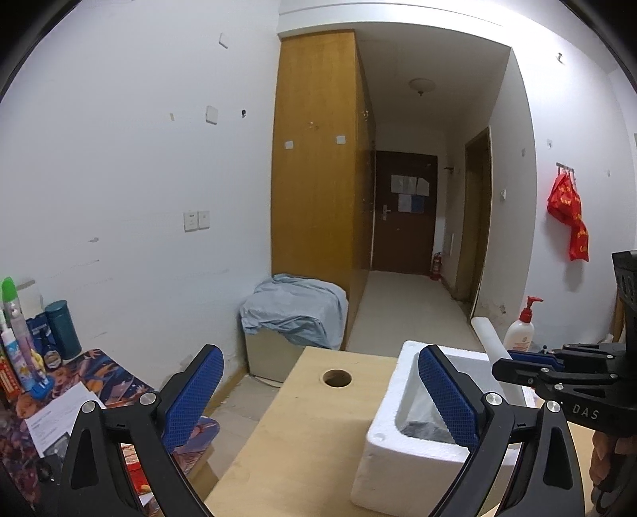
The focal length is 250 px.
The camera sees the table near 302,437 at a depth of 0.32 m.
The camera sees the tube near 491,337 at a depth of 0.17 m.
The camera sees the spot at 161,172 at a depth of 0.73 m.
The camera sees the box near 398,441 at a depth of 0.16 m.
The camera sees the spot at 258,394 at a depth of 1.35 m.
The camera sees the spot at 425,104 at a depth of 2.42 m.
